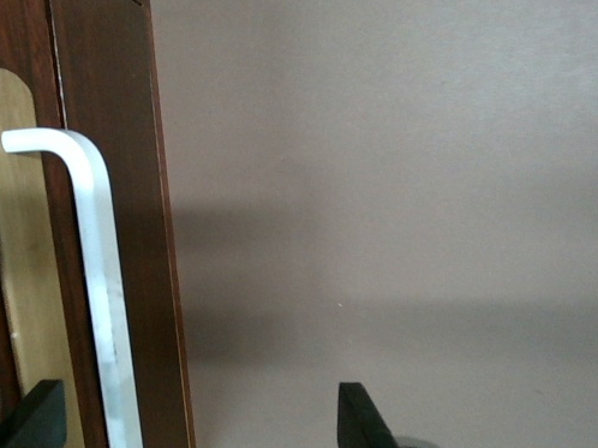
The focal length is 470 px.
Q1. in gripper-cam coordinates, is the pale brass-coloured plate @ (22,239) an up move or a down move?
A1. up

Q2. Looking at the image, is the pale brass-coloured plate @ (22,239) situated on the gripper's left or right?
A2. left

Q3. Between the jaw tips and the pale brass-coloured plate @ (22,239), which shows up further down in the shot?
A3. the jaw tips

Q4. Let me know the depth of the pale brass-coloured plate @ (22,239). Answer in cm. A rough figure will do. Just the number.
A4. 16

